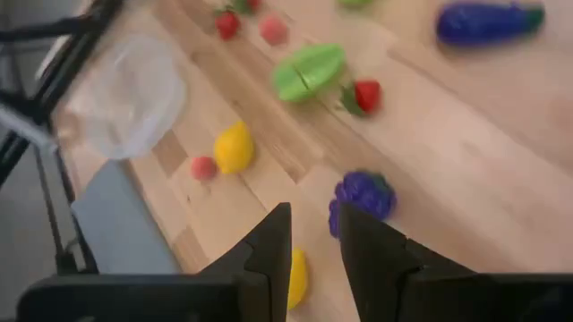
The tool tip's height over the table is sixteen centimetres.
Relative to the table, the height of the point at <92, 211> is two centimetres.
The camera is twenty-seven centimetres above the table.
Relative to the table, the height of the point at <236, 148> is three centimetres.
